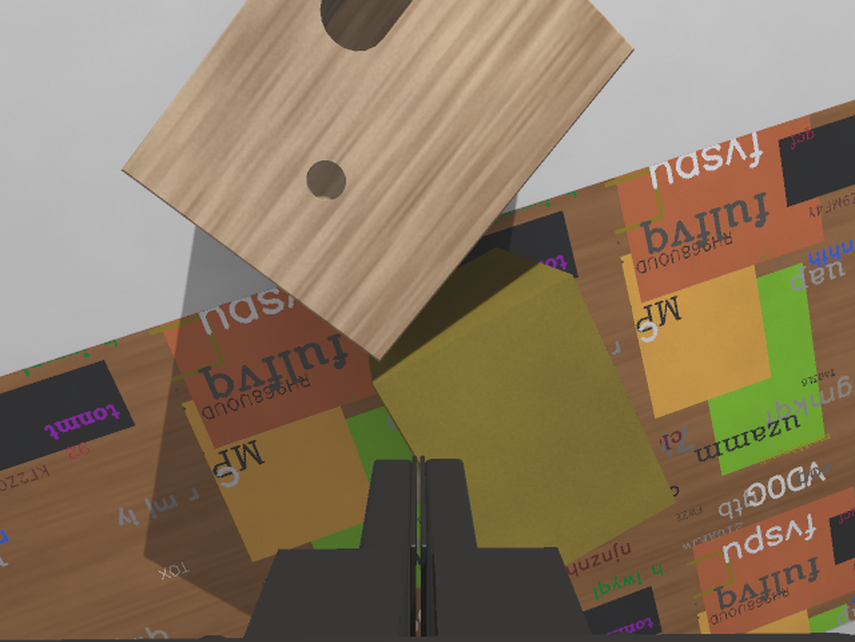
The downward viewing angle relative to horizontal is 75°.
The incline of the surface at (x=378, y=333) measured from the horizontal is 0°.
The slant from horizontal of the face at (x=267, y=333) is 0°.
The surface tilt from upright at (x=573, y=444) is 90°.
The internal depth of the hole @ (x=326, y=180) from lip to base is 0.004 meters.
